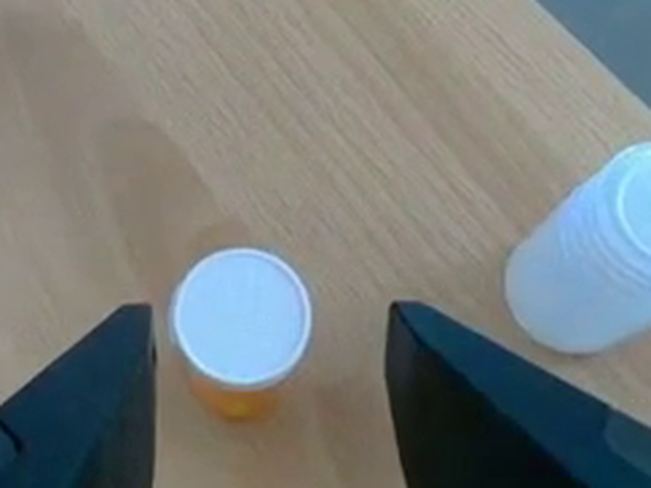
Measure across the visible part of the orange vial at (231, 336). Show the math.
Real span ~ 2.6 cm
Edges: (184, 356), (310, 303)
Apparent span = sqrt((310 - 184)**2 + (356 - 303)**2) = 137 px
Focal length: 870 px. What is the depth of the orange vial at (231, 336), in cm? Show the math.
Depth = focal length * real span / apparent span = 870 * 2.6 / 137 = 16.5 cm
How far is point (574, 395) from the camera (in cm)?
7.9
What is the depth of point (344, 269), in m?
0.231
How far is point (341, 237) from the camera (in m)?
0.234
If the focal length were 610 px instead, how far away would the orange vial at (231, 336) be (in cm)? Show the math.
Depth = focal length * real span / apparent span = 610 * 2.6 / 137 = 11.6 cm
